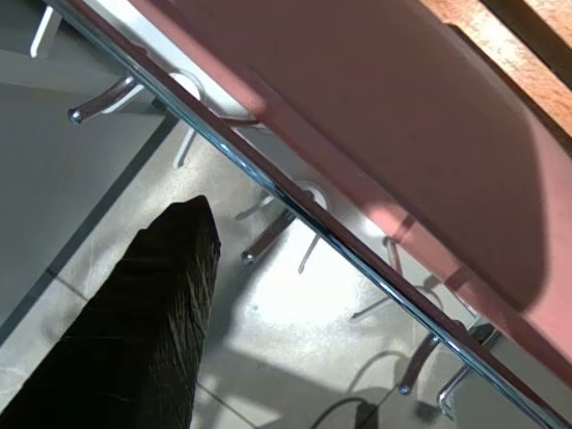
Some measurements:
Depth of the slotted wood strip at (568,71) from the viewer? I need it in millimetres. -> 183 mm
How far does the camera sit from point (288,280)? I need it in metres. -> 0.727 m
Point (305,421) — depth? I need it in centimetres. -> 75.4 cm
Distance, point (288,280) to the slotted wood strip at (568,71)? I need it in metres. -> 0.560 m
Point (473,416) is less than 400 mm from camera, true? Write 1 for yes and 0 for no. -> 1
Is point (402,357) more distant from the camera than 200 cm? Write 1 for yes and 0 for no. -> 0
